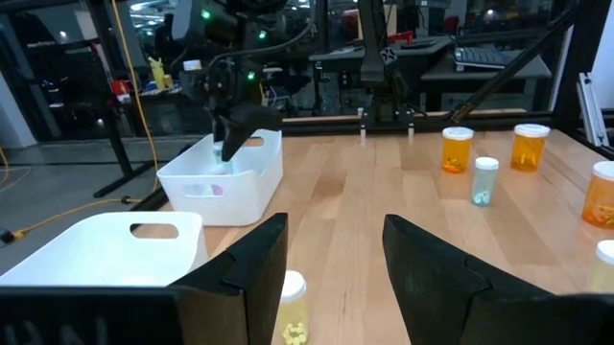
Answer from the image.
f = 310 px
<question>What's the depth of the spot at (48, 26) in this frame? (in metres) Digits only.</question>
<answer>3.02</answer>
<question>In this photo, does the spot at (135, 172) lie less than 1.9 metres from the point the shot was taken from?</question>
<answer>Nope.</answer>
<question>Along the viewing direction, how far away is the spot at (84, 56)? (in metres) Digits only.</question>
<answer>2.32</answer>
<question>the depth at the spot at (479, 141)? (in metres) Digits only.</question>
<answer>0.64</answer>
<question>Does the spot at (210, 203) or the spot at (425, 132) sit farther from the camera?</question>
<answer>spot at (425, 132)</answer>
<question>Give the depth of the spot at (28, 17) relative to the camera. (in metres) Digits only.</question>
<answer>3.01</answer>
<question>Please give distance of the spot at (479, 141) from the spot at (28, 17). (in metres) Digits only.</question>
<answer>4.16</answer>
